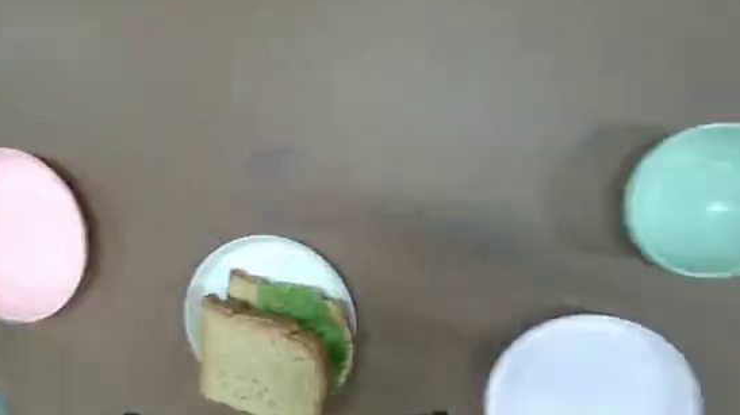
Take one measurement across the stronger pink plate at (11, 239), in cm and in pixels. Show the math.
Real span ≈ 19.8 cm
Opposite edges: (10, 149), (10, 321)
Span in pixels = 321 - 149 = 172 px
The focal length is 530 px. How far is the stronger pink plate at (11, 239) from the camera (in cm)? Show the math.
Distance from the camera = focal length × real span / span in pixels = 530 × 19.8 / 172 = 61.0 cm
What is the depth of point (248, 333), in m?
0.493
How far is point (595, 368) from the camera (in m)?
0.487
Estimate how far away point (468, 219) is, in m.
0.501
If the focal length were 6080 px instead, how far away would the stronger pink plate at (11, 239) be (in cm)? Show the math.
Distance from the camera = focal length × real span / span in pixels = 6080 × 19.8 / 172 = 699.9 cm
